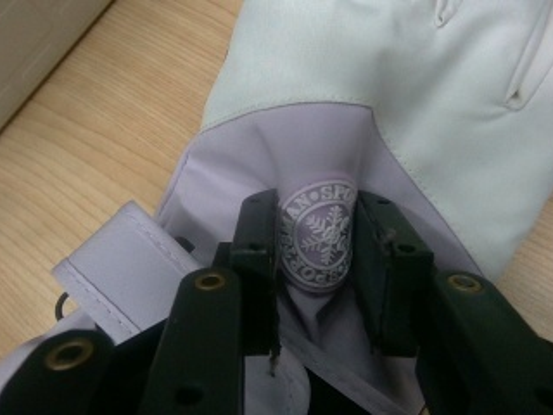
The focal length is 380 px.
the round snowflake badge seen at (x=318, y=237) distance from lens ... 9.3 cm
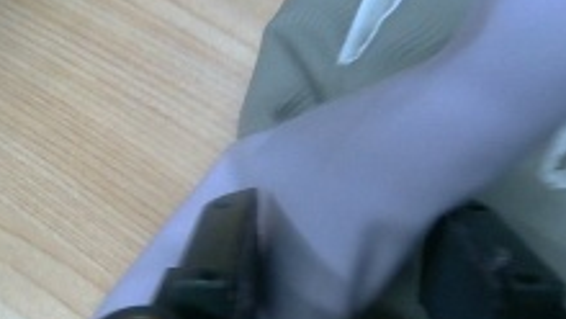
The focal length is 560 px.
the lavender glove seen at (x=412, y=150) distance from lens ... 9.0 cm
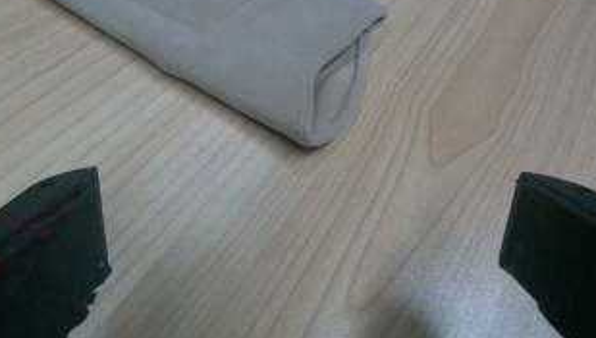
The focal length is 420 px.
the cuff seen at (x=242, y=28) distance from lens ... 17.0 cm
